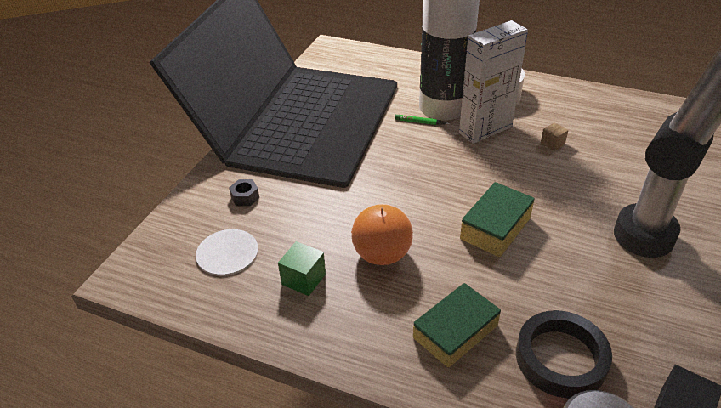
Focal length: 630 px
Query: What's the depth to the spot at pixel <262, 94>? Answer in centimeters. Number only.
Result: 111.3
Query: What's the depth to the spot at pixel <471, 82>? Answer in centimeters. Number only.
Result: 97.9
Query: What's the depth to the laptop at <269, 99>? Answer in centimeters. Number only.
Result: 113.1
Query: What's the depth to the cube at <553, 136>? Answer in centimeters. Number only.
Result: 100.6
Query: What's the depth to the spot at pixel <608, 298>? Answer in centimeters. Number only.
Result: 79.3
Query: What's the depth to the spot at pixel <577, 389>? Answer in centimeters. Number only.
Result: 68.0
